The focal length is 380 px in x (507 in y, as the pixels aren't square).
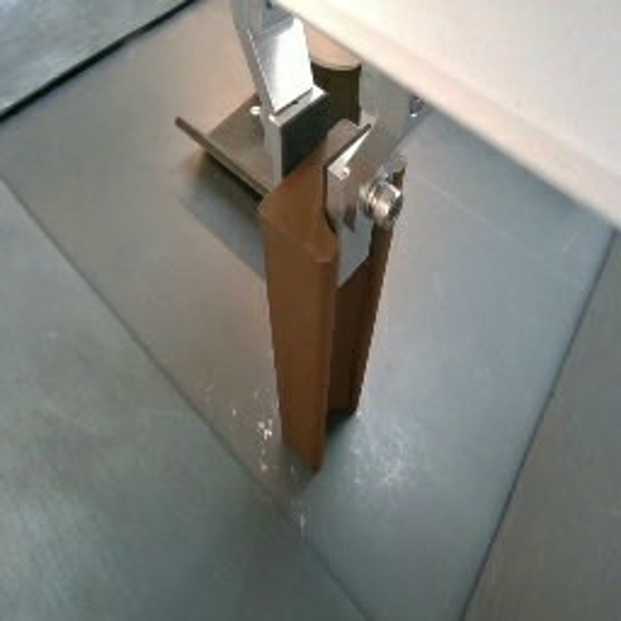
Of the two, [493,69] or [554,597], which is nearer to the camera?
[493,69]

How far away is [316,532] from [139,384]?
4.98 inches

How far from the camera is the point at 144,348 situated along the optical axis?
0.271m

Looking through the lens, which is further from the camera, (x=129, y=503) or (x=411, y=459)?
(x=411, y=459)

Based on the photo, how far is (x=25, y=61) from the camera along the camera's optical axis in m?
0.382

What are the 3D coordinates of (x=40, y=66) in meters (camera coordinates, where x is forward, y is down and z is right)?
(0.388, -0.189, -0.273)

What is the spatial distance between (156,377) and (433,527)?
18.5cm

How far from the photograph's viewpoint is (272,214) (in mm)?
125

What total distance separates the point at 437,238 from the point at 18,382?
0.967 feet

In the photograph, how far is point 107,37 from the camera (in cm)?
42.0

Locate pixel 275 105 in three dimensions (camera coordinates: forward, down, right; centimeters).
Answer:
(12.5, -5.1, -0.9)

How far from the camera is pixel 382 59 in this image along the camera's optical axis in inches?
3.17

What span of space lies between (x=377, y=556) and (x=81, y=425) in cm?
16.9

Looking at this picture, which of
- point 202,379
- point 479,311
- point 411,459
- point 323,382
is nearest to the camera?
point 323,382

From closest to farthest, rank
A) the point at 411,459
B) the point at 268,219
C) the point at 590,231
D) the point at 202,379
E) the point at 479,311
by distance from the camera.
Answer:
the point at 268,219 < the point at 411,459 < the point at 202,379 < the point at 479,311 < the point at 590,231

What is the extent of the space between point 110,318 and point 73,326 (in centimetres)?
2.7

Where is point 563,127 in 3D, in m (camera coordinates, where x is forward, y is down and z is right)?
(0.063, -0.023, 0.044)

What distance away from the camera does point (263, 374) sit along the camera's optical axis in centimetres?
26.3

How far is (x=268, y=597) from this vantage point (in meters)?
0.175

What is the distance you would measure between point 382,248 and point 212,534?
0.130 meters

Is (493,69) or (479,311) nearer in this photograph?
(493,69)

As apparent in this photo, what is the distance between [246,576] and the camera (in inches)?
6.97

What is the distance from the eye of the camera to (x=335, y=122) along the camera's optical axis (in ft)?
1.108
